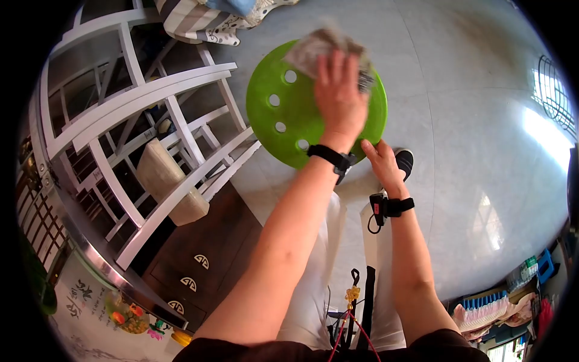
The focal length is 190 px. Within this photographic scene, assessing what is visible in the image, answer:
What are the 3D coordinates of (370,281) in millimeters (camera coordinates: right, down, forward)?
(184, 241, 415)

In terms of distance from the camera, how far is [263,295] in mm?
195

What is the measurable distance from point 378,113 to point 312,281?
0.40 m

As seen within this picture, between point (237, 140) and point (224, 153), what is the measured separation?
0.250 ft

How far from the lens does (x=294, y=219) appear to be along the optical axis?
0.27 meters

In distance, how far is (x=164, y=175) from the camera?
17.10 inches

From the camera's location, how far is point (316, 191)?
0.926ft

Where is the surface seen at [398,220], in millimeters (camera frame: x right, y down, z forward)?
(193, 61, 321)

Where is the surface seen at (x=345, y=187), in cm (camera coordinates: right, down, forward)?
(22.2, -1.0, 87.9)

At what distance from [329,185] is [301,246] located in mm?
103

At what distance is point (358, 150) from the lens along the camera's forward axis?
38.9cm

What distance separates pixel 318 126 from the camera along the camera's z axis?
0.38 m

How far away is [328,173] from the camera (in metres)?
0.28

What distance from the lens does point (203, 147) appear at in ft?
2.91

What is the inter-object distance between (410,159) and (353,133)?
1.605ft

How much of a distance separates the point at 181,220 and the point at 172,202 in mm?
257

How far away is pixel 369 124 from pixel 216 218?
797mm

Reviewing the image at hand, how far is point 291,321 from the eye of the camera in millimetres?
340
